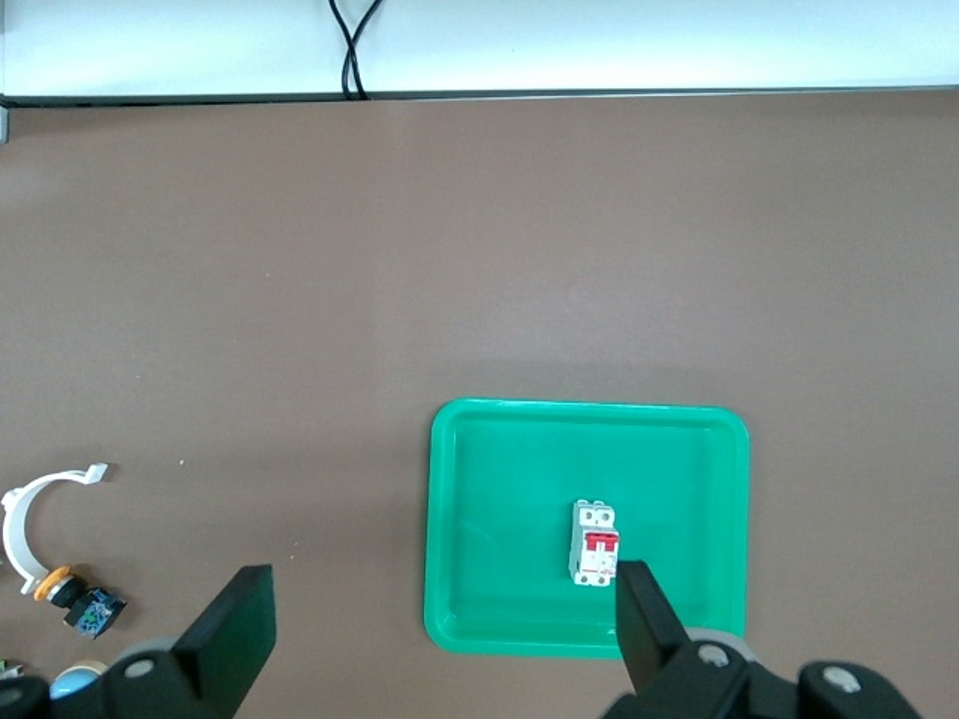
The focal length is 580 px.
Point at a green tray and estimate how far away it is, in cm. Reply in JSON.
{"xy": [435, 628], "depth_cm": 60.3}
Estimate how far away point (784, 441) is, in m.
0.629
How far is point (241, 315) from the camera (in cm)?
63.5
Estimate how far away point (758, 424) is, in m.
0.630
